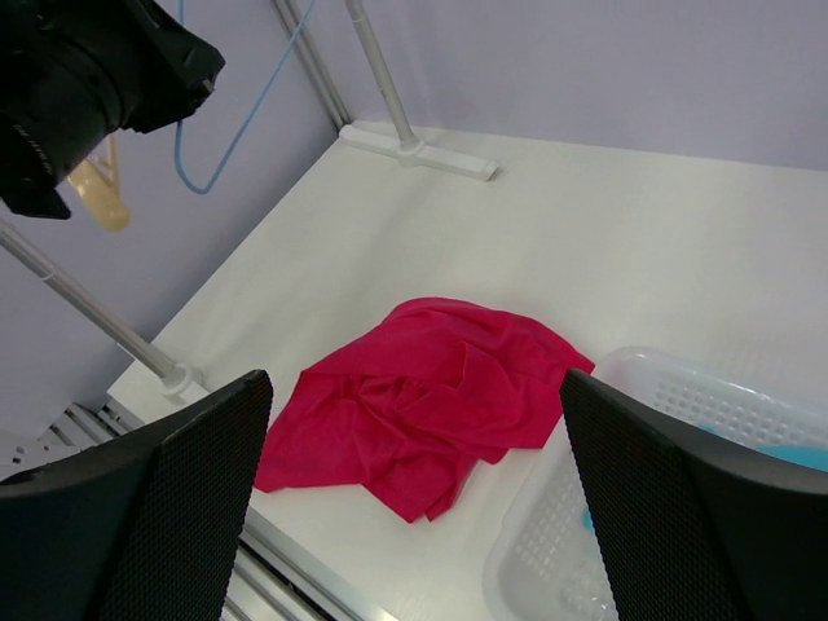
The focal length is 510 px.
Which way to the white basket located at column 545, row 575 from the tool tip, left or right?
right
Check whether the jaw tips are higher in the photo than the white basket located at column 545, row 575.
yes
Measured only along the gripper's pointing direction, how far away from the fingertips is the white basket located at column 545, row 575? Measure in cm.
3 centimetres
